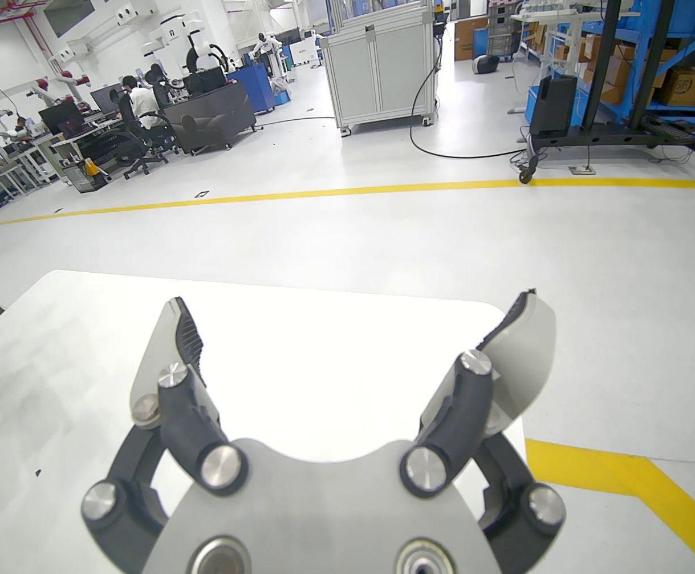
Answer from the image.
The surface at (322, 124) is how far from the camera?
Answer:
It's about 3.259 m away.
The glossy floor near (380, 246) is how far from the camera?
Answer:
It's about 1.436 m away.
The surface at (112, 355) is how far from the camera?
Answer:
It's about 0.390 m away.
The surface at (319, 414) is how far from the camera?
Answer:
It's about 0.278 m away.
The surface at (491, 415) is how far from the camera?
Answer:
It's about 0.082 m away.
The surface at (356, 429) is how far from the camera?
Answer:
It's about 0.261 m away.
